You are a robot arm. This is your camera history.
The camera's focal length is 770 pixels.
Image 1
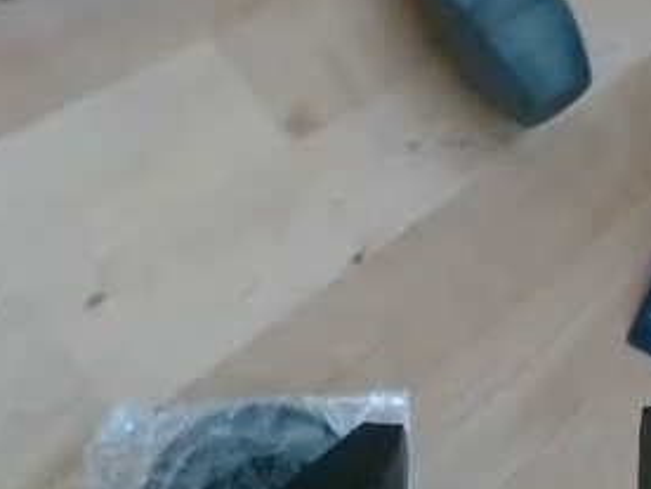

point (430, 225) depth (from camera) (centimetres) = 28.2
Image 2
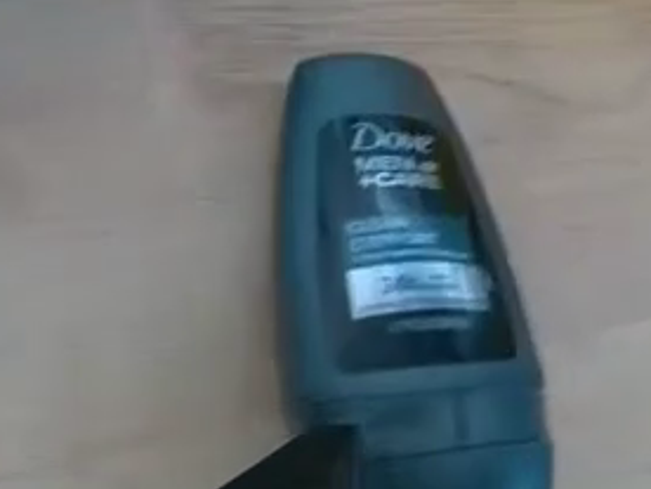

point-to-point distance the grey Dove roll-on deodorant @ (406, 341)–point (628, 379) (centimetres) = 7.4
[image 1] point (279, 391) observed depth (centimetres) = 25.3
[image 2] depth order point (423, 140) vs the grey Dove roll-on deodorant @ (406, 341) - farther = point (423, 140)
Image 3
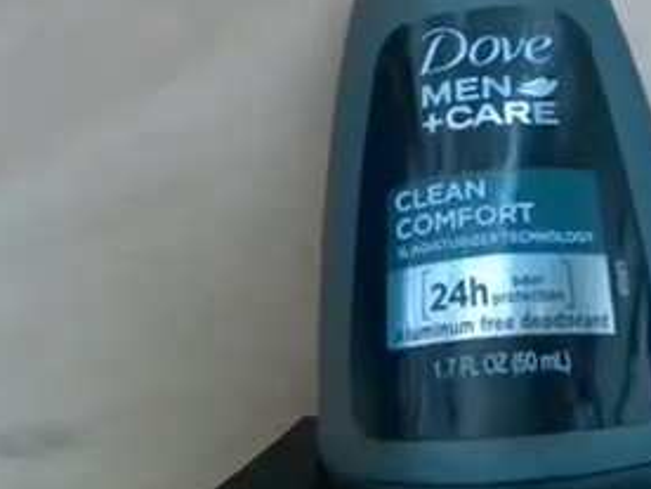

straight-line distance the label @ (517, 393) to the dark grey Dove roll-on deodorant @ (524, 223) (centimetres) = 1.7
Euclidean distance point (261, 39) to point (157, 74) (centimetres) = 1.6
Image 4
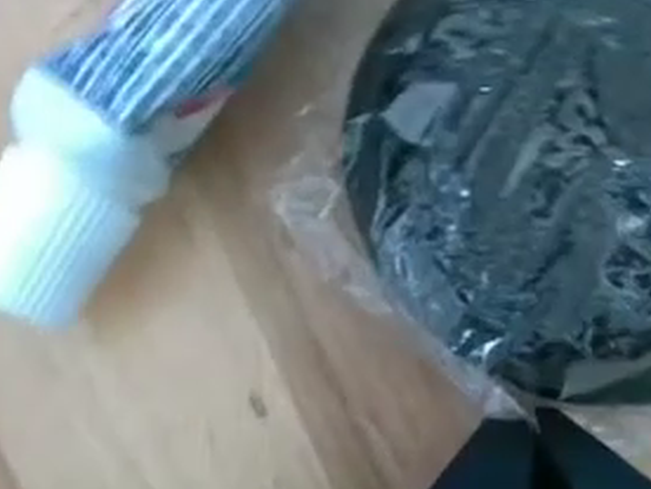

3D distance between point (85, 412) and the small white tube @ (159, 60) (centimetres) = 4.2
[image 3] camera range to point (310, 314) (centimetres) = 11.6
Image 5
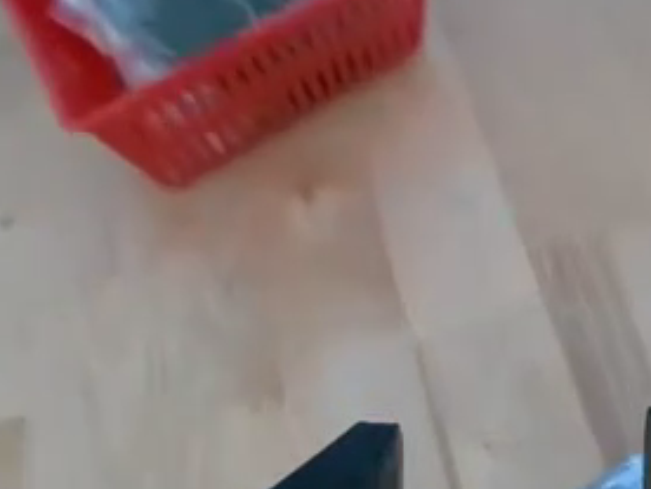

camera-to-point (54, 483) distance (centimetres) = 26.8
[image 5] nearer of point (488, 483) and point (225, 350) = point (488, 483)
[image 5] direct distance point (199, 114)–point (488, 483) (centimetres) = 17.4
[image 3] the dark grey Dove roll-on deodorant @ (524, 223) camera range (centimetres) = 7.6
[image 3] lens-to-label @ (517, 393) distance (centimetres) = 7.1
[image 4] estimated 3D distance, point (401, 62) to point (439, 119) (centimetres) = 0.9
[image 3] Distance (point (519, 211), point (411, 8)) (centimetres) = 2.8
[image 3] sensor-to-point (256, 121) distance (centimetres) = 11.6
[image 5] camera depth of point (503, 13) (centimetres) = 33.5
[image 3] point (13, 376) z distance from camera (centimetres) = 11.0
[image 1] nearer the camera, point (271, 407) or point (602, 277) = point (271, 407)
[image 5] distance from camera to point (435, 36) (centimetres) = 33.8
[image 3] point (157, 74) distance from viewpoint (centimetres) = 11.4
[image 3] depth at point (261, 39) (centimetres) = 11.6
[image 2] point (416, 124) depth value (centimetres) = 14.8
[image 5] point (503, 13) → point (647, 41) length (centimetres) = 6.5
